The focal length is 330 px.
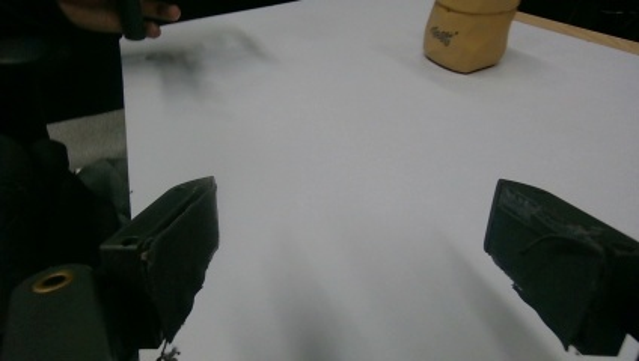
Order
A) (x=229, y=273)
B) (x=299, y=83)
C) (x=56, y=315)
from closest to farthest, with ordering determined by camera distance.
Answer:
1. (x=56, y=315)
2. (x=229, y=273)
3. (x=299, y=83)

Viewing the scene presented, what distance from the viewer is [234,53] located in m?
0.427

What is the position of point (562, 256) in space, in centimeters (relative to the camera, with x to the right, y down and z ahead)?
(5.1, 1.6, 6.8)

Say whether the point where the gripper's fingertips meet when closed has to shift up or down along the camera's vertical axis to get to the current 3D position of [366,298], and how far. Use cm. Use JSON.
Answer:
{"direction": "down", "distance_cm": 5.3}

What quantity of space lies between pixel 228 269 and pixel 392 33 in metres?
0.388

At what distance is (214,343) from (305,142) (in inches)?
6.43

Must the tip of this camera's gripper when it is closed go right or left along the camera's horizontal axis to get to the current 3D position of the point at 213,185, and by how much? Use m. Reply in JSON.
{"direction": "left", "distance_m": 0.037}

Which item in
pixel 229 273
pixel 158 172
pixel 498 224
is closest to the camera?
pixel 498 224

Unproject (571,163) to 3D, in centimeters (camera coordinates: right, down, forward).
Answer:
(17.7, -1.2, 22.7)

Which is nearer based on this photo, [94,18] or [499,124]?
[499,124]

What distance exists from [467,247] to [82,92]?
171.8 cm

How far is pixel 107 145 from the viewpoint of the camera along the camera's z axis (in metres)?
1.322

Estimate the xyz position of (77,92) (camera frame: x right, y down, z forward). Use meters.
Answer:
(-1.049, -0.382, 1.412)

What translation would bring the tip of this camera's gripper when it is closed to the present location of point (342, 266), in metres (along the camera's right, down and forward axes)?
(0.004, 0.041, 0.067)

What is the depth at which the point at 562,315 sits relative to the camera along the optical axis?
68 millimetres

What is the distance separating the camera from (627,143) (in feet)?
0.783

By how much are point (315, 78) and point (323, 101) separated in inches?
2.02

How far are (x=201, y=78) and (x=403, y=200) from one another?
28.1cm

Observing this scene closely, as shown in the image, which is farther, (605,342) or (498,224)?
(498,224)

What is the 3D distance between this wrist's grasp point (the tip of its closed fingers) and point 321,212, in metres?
0.099

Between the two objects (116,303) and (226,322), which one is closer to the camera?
(116,303)

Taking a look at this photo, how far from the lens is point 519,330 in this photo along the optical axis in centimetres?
14.8

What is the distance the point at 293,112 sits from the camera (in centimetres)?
30.6

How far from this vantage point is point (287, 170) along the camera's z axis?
0.801 feet

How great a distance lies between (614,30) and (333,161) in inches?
72.26

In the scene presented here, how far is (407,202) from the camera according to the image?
21.1cm

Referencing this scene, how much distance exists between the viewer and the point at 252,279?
17.8 cm
